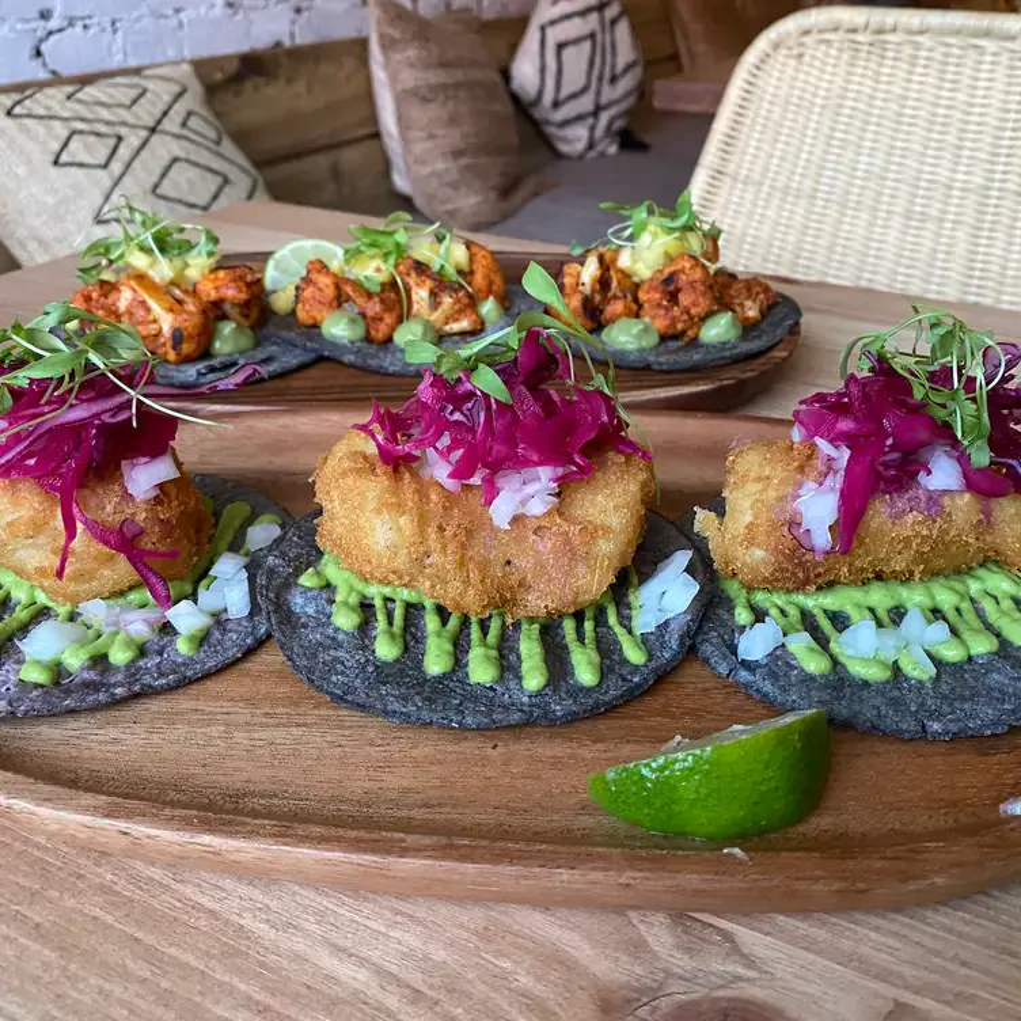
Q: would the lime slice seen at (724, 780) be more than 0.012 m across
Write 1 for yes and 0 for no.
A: 1
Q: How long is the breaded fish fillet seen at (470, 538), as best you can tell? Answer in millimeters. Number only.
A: 90
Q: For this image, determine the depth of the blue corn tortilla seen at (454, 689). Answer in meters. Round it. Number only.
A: 0.42
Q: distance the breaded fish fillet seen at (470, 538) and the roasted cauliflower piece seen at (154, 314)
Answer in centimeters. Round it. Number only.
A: 26
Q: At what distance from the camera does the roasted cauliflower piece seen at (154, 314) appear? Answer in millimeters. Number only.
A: 652
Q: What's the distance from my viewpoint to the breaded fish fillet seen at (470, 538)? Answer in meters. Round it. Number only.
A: 0.45
